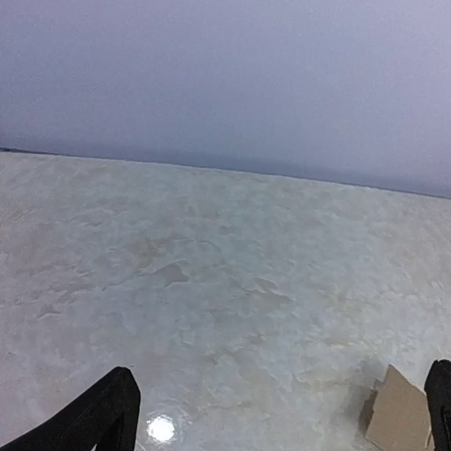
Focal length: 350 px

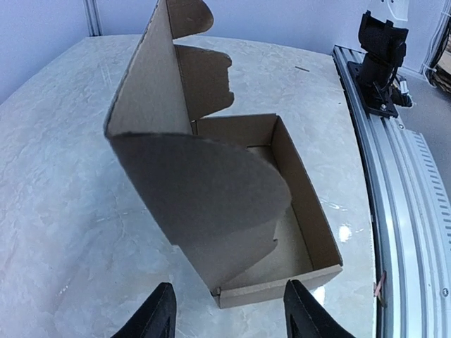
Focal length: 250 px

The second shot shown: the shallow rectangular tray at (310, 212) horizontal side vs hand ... right
